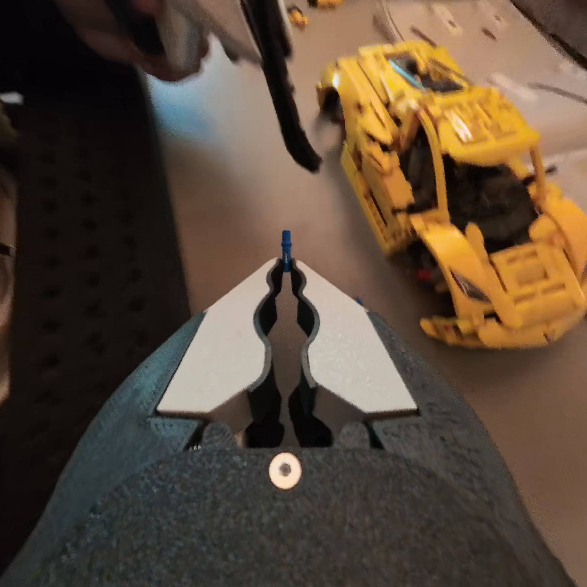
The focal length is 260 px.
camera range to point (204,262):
19.7 cm
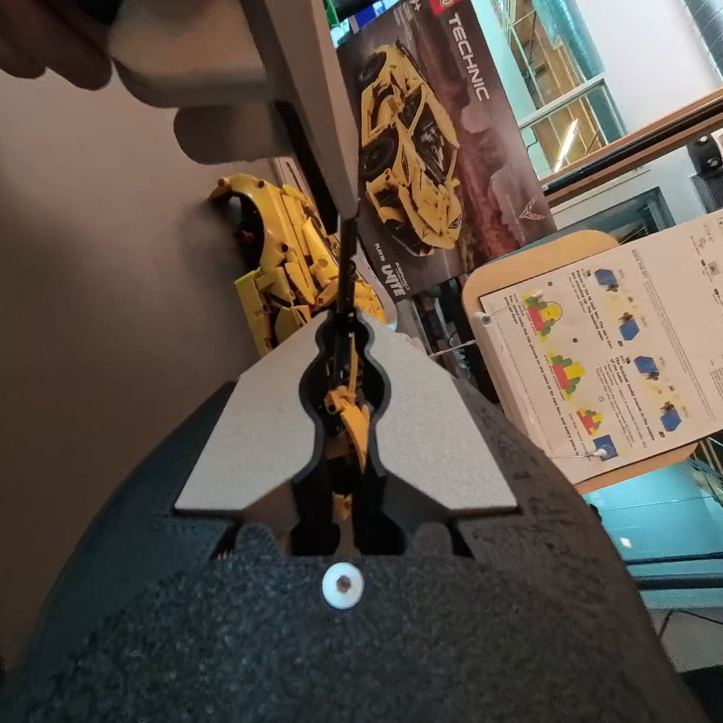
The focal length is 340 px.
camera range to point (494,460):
7.5 cm
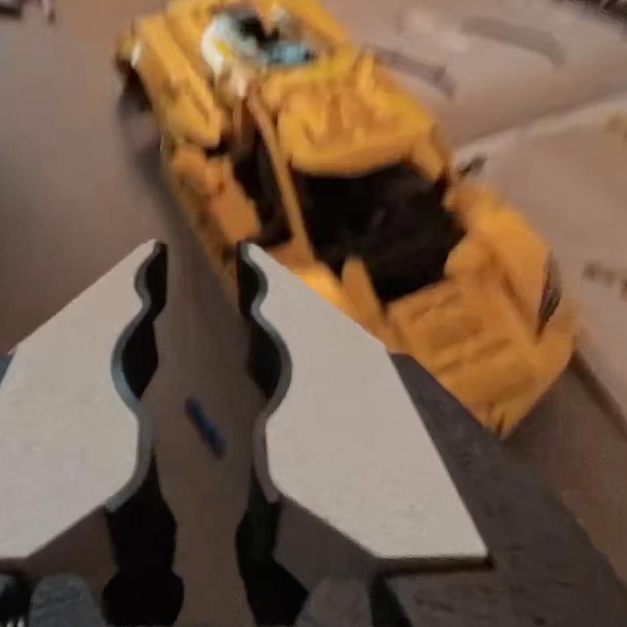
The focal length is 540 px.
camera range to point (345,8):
37.5 cm
